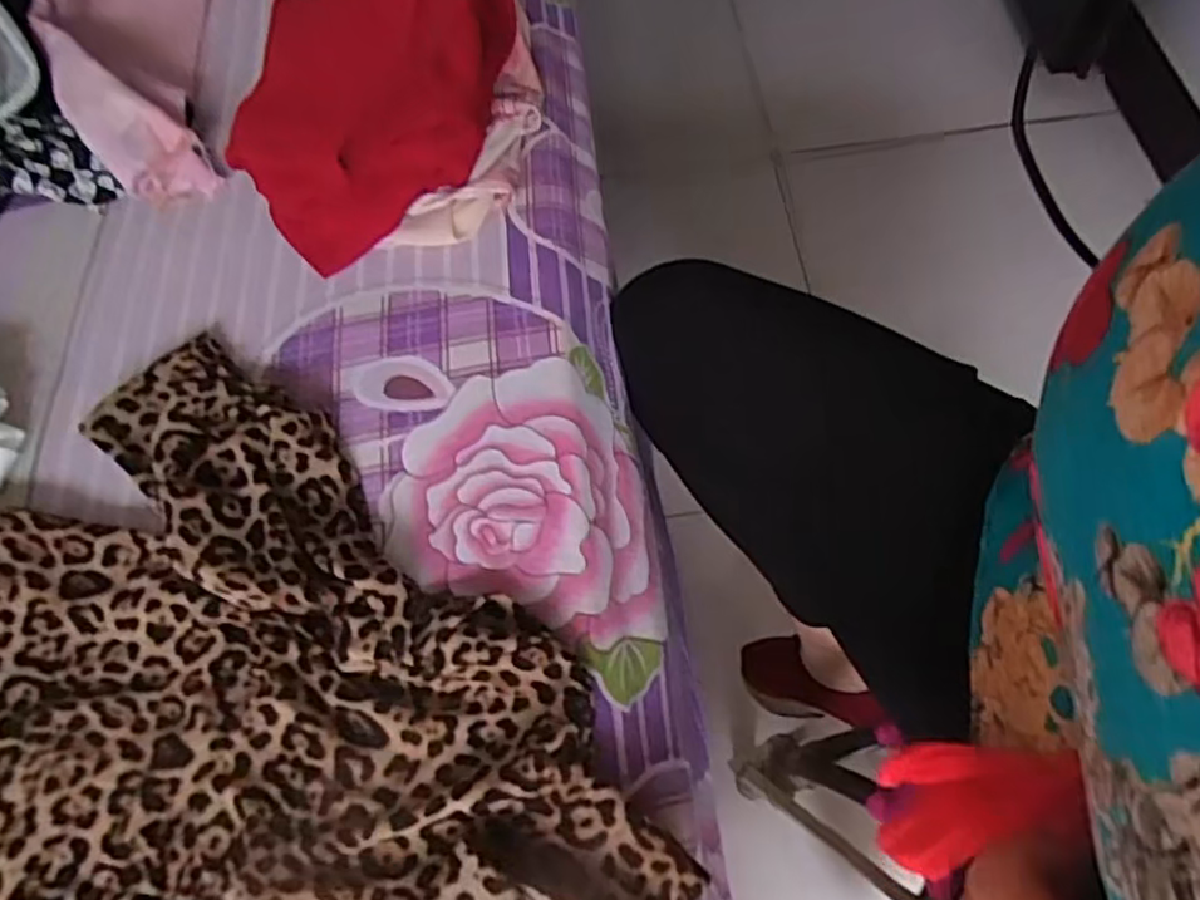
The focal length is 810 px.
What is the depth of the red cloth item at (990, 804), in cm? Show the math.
Opposite edges: (872, 809), (1082, 809)
Physical size ≈ 8.5 cm
Size in pixels = 1082 - 872 = 210 px
Distance from the camera = focal length × physical size / size in pixels = 810 × 8.5 / 210 = 32.8 cm
